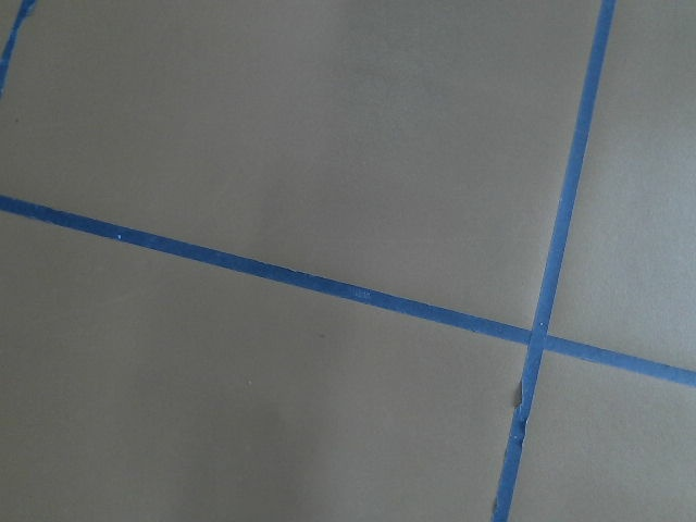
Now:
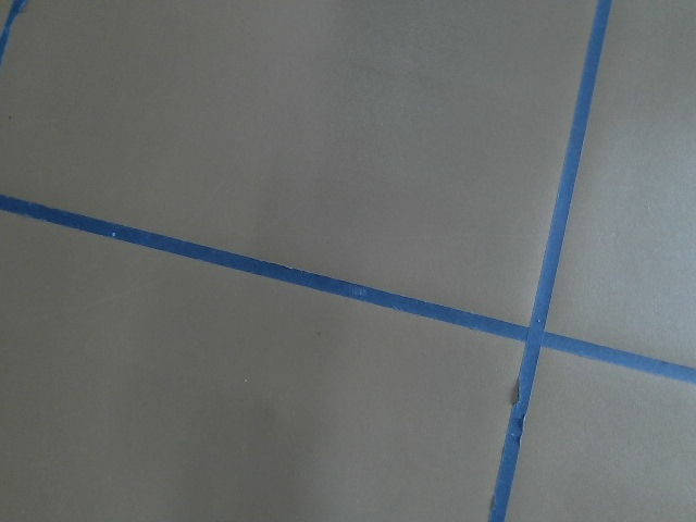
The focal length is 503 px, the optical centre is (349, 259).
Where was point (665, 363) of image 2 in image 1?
[666, 367]
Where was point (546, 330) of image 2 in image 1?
[549, 333]
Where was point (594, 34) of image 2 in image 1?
[597, 39]
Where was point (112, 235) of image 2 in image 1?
[118, 237]
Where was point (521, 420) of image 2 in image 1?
[523, 423]
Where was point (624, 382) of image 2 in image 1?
[626, 385]
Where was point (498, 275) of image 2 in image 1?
[501, 279]
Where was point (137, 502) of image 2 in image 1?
[142, 503]
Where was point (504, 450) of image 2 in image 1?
[506, 453]
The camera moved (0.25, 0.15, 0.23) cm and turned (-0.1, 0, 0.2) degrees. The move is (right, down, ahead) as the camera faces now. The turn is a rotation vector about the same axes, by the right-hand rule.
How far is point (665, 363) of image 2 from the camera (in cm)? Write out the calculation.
In image 1: (666, 367)
Lens distortion: small
With the camera's turn undone = (666, 367) rotated by (0.1, 0, -0.2) degrees = (666, 365)
Shift in y = 365 − 363 = 2 px, too small to triangulate
Depth by eye ≈ 33.9 cm
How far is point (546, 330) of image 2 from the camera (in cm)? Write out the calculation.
In image 1: (549, 333)
Lens distortion: small
With the camera's turn undone = (549, 333) rotated by (0.1, 0, -0.2) degrees = (549, 331)
Shift in x = 549 − 546 = 3 px, too small to triangulate
Depth by eye ≈ 33.9 cm
